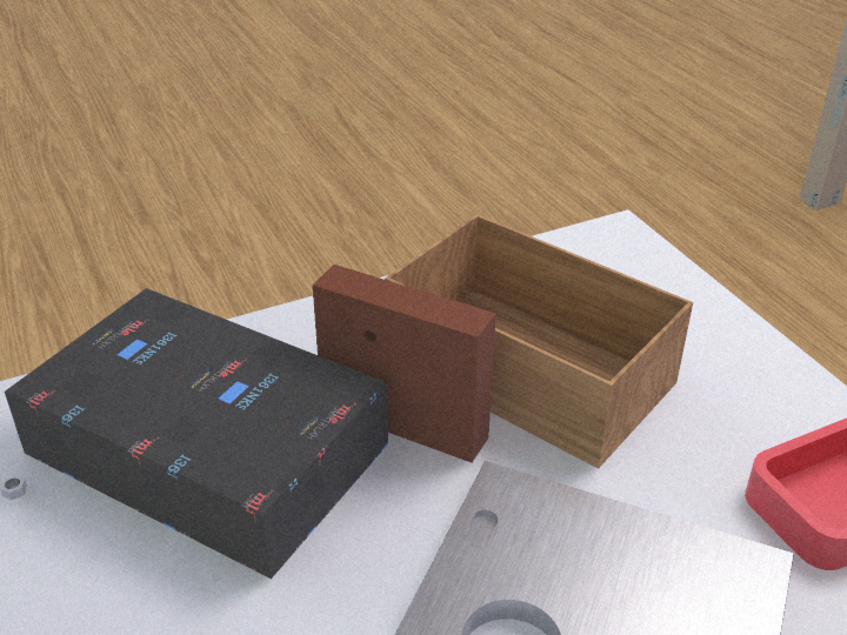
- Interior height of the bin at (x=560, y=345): 6.6cm
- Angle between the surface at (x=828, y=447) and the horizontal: 90°
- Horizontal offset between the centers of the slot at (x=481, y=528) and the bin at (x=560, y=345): 16.2cm
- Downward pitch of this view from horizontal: 37°
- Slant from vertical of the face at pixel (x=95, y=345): 90°
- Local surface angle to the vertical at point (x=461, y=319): 90°
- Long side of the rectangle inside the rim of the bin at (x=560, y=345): 16.7cm
